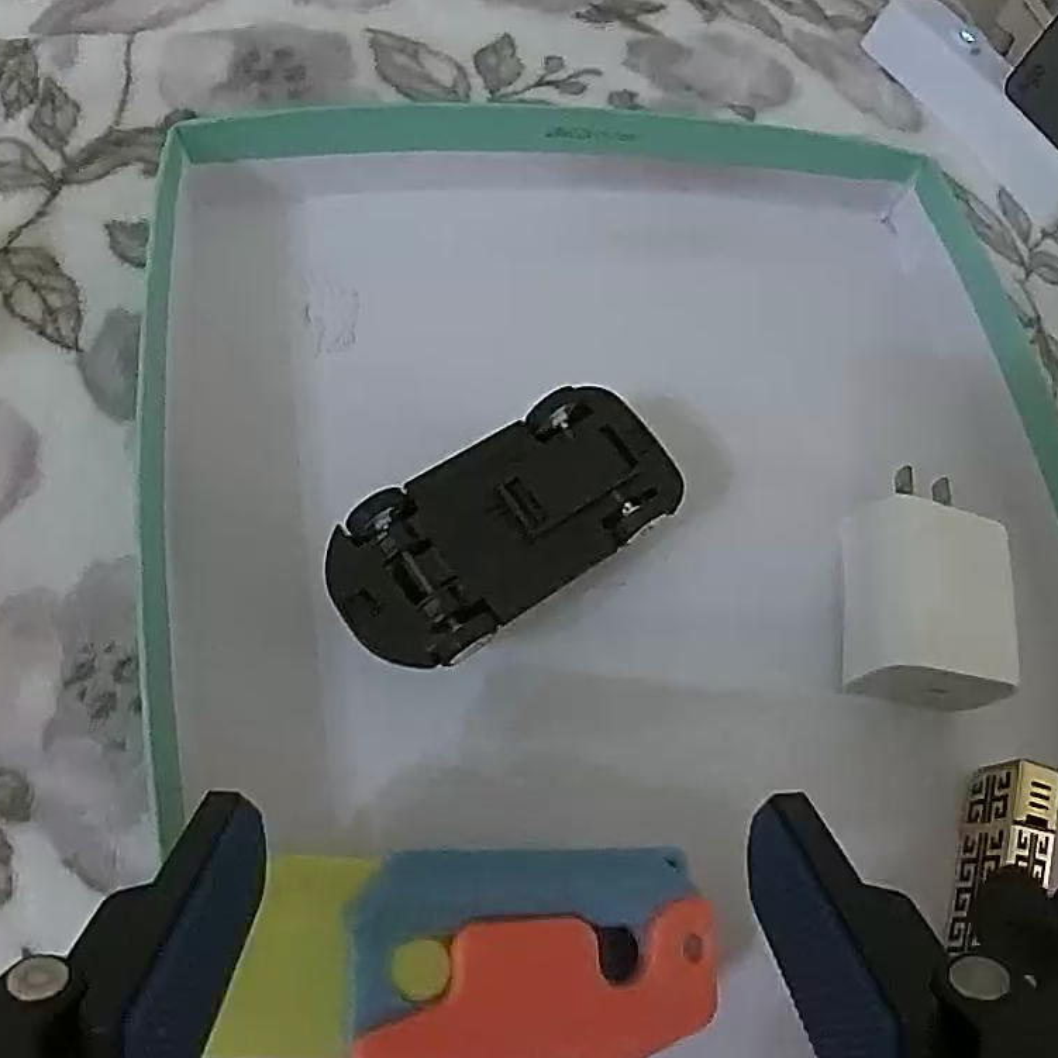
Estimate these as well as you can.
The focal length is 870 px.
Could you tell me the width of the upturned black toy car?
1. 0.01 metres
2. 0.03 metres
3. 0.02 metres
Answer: 2.
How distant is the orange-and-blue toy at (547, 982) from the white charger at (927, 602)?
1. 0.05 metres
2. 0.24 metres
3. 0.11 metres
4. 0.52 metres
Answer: 3.
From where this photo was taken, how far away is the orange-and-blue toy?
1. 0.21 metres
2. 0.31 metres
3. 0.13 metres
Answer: 3.
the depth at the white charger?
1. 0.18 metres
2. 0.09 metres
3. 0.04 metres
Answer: 1.
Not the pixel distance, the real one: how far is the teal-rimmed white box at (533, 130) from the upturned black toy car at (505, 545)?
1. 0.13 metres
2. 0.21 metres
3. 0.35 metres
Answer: 1.
